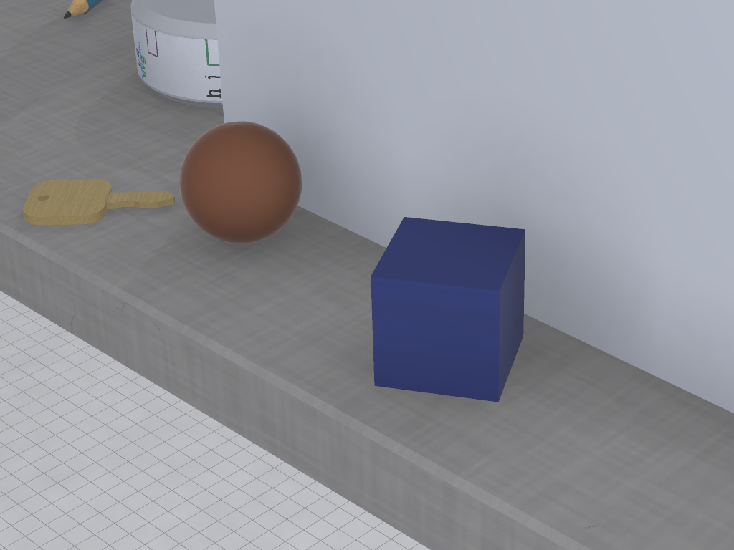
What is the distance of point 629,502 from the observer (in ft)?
1.32

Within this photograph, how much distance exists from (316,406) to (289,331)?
3.8 cm

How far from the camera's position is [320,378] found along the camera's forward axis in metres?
0.46

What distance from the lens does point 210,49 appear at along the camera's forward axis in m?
0.61

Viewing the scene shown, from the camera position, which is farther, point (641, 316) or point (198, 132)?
point (198, 132)

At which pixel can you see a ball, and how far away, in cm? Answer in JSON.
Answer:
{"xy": [240, 182], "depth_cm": 50.1}

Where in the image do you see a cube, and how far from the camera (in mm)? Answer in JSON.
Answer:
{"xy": [449, 308], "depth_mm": 431}

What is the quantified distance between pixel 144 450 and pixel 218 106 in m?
1.43

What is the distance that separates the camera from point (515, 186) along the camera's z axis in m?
0.47

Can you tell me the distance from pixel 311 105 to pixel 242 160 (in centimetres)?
3.6

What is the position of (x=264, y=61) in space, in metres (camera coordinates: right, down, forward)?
(-0.034, -0.071, 0.533)

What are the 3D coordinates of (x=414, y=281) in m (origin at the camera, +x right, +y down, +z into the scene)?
(0.013, 0.002, 0.430)

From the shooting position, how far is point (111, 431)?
80.49 inches

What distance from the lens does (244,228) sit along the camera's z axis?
508 mm

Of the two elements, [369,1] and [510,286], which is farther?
[369,1]

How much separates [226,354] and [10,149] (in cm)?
17.1

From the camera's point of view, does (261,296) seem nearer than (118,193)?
Yes

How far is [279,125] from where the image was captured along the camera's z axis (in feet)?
1.77

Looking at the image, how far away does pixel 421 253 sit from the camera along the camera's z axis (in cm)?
44.3
